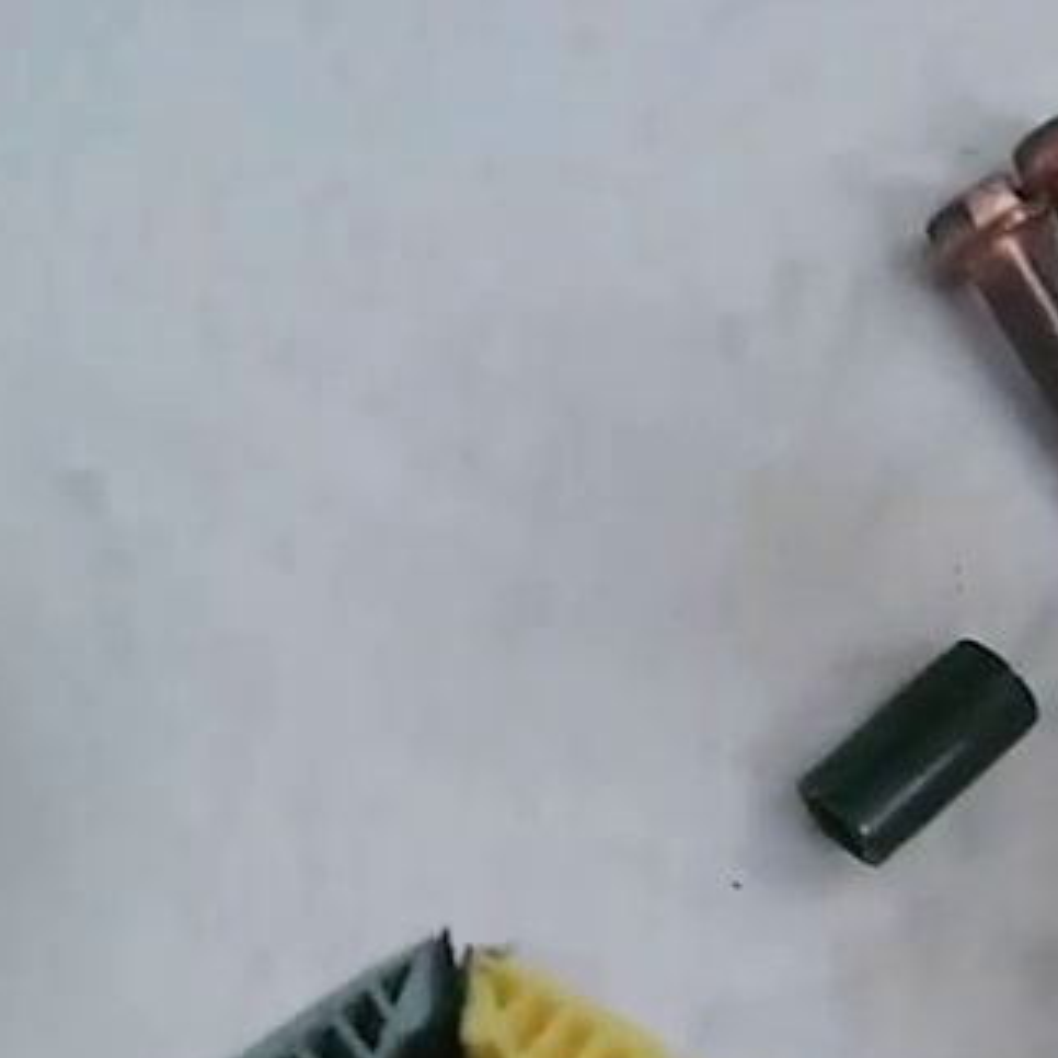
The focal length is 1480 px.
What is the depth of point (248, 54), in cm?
25.3
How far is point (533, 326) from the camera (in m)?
0.244
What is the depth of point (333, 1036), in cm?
11.3
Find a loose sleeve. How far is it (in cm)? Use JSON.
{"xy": [924, 747], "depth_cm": 22.2}
